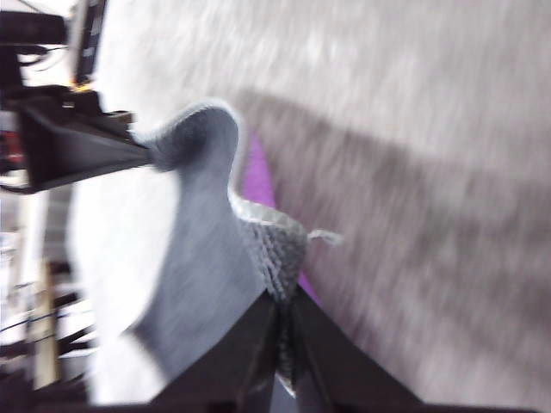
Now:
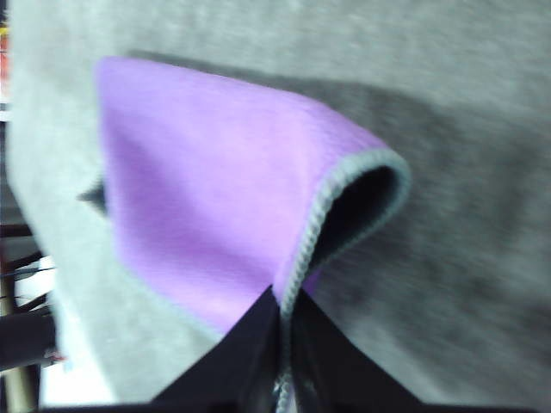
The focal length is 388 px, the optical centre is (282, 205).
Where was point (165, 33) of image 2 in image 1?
[204, 228]
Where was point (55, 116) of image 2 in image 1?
[115, 221]
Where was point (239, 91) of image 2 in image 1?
hidden
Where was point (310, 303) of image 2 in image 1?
on the gripper
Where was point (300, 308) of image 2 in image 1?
on the gripper
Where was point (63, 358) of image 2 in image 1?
out of view
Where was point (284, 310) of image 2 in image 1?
on the gripper
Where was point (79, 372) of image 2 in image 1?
out of view
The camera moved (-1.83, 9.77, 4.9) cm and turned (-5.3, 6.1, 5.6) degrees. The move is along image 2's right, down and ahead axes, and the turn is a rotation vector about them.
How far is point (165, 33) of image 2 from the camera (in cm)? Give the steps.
In image 1: (204, 228)
Lens distortion: small
Without the rotation = (204, 228) rotated by (5.3, -6.1, -5.6) degrees = (161, 202)
Shift in y = 202 - 33 = 169 px
Pixels from centre = 202 - 205 = -3 px
Depth = (focal length · move down - pixels from centre · move ahead) / shift = (388 · 9.77 - (-3) · 4.9) / 169 = (3790.76 - (-14.7)) / 169 = 3805.46 / 169 = 22.5 cm
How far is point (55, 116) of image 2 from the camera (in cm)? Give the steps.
In image 1: (115, 221)
Lens distortion: small
Without the rotation = (115, 221) rotated by (5.3, -6.1, -5.6) degrees = (65, 204)
Shift in y = 204 - 116 = 88 px
Pixels from centre = 204 - 205 = -1 px
Depth = (focal length · move down - pixels from centre · move ahead) / shift = (388 · 9.77 - (-1) · 4.9) / 88 = (3790.76 - (-4.9)) / 88 = 3795.66 / 88 = 43.1 cm
